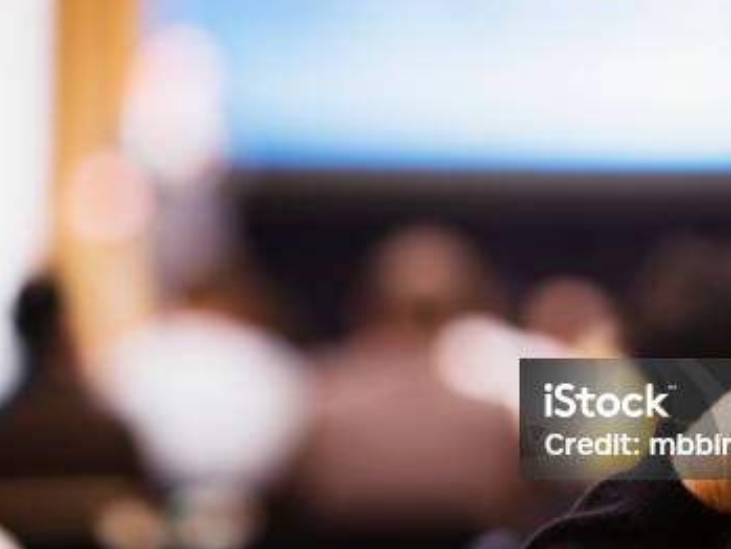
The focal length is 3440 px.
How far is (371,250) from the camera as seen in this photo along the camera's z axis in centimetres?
1201

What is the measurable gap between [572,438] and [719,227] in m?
9.45

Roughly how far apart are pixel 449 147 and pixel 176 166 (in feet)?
3.12

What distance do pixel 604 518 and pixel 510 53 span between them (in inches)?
369

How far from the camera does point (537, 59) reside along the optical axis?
37.8 feet

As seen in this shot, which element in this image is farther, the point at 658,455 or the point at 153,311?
the point at 153,311

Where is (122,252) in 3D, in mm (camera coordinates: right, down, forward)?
(-860, -78, 12190)

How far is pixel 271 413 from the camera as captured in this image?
8.42m

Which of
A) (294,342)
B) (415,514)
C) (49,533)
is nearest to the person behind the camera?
(49,533)

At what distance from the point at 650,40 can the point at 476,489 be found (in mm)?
5162

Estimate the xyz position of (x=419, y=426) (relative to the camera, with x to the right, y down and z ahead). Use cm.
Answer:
(11, 30, 678)

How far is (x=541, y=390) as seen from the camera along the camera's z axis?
2.28m

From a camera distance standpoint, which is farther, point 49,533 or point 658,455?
point 49,533

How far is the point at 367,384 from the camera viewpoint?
23.2ft

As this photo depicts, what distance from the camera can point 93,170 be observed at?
40.0 feet

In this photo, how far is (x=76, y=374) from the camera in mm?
7128

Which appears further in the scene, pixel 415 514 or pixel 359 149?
pixel 359 149

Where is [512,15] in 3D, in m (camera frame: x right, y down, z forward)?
(0.49, -0.87, 11.50)

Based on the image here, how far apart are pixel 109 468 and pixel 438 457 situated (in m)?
0.67

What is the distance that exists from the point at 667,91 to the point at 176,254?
173cm

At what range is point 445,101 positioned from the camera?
11662 millimetres

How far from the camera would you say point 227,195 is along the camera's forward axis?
1170 centimetres

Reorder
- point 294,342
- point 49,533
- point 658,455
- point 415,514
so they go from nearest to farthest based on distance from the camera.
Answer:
point 658,455, point 49,533, point 415,514, point 294,342
